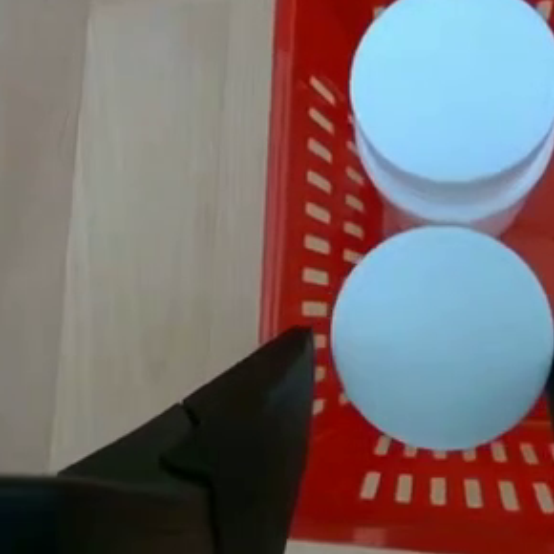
required jaw opening for the pill bottle at (442, 327)	3.3 centimeters.
measured depth of the pill bottle at (442, 327)	9.1 centimeters.
